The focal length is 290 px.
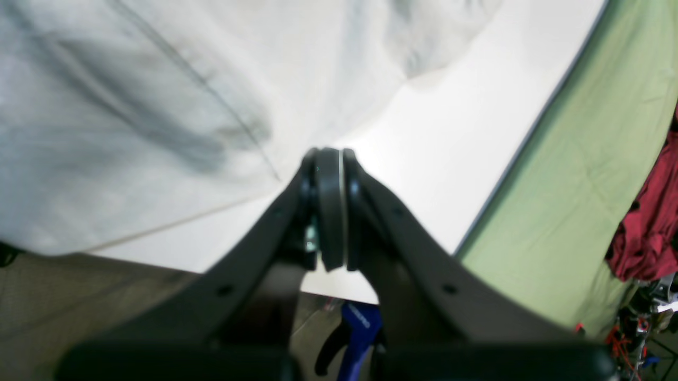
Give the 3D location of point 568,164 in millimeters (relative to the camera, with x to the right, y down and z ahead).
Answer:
(234, -27, 297)

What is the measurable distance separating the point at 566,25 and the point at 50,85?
0.320 metres

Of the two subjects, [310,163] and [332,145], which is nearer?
[310,163]

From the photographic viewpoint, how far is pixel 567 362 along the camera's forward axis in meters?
0.037

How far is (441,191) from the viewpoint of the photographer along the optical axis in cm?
22.2

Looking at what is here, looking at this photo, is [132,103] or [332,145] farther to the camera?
[332,145]

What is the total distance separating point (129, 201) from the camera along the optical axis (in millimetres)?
125

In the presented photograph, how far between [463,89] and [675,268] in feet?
2.569

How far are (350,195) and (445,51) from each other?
13.5 centimetres

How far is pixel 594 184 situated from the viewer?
1.155ft

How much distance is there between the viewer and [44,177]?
0.354 ft

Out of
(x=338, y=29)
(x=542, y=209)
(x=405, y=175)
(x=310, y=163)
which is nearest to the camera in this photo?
(x=310, y=163)

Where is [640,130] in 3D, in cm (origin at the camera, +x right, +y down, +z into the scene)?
(38.5, -7.8, 36.6)

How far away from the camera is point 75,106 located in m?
0.106

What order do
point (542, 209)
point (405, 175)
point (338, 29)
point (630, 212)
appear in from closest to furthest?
point (338, 29), point (405, 175), point (542, 209), point (630, 212)

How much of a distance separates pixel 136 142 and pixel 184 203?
3.3 cm

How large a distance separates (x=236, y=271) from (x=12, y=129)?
0.106 meters

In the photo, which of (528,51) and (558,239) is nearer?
(528,51)

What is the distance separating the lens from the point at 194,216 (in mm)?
140

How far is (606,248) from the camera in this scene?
1.555ft

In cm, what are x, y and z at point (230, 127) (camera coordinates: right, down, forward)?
(-5.1, -3.0, 13.4)

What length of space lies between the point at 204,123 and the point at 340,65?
2.84 inches

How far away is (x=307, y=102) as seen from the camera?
14.8cm
